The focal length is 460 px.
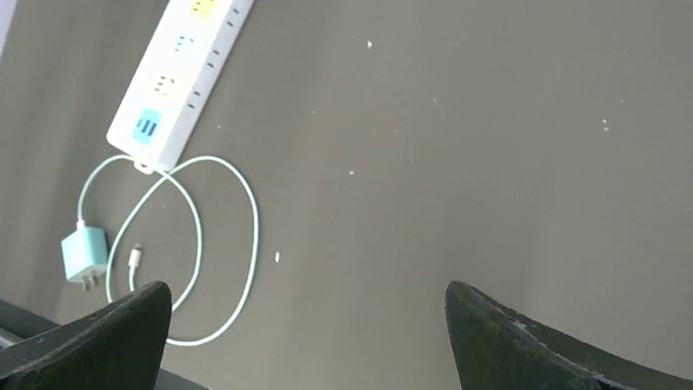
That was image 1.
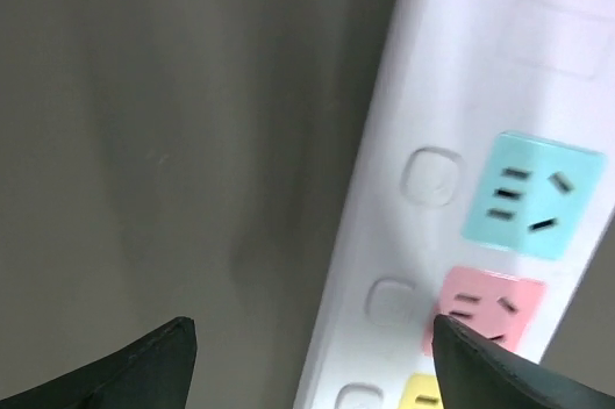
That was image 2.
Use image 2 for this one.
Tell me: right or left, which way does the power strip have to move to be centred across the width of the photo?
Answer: Left
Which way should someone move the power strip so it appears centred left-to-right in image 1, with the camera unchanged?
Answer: Right
